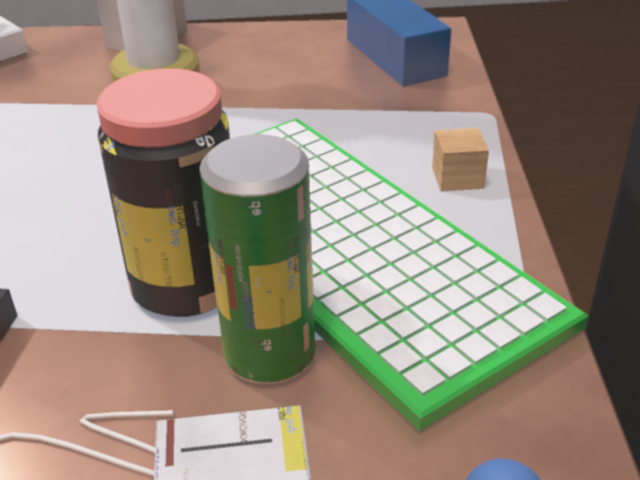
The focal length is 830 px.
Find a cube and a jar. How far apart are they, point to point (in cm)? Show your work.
Cube: pixel (459, 159), depth ≈ 59.8 cm
Jar: pixel (162, 184), depth ≈ 44.4 cm
Offset across the image ≈ 18.7 cm
Depth offset = 59.8 - 44.4 = 15.4 cm
Straight-line distance = √(offset across the image² + depth offset²) = √(18.7² + 15.4²) = 24.2 cm
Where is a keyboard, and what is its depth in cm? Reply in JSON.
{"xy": [416, 290], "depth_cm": 49.9}
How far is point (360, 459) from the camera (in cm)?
42.2
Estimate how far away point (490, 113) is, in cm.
70.8
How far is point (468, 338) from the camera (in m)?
0.465
